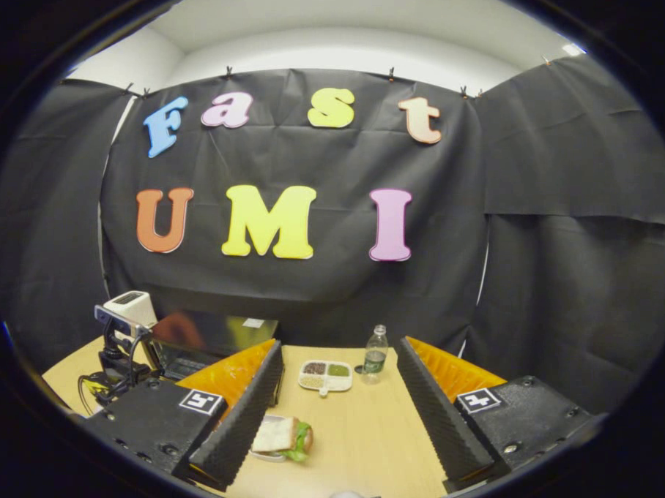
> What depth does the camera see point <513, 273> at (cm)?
65
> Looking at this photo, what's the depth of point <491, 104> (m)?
0.68
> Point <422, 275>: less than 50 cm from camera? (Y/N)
N.
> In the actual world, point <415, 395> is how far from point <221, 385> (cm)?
10
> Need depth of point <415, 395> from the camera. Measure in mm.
96
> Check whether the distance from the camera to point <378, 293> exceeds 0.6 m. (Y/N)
Y.
